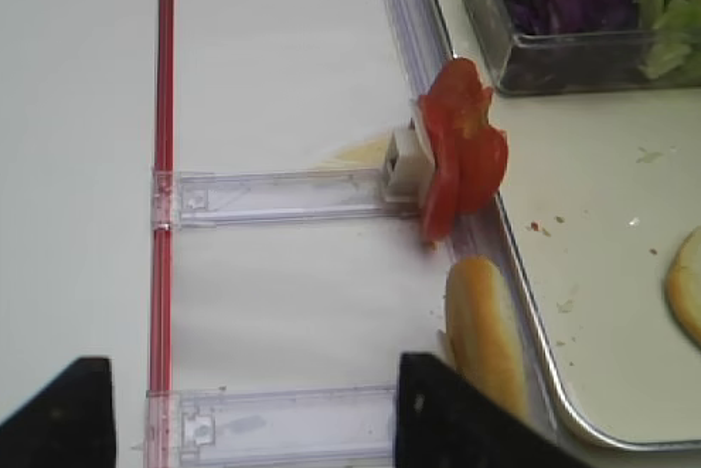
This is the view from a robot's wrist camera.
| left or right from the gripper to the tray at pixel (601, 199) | Right |
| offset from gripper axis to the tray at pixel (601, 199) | Right by 20.2 cm, down by 5.2 cm |
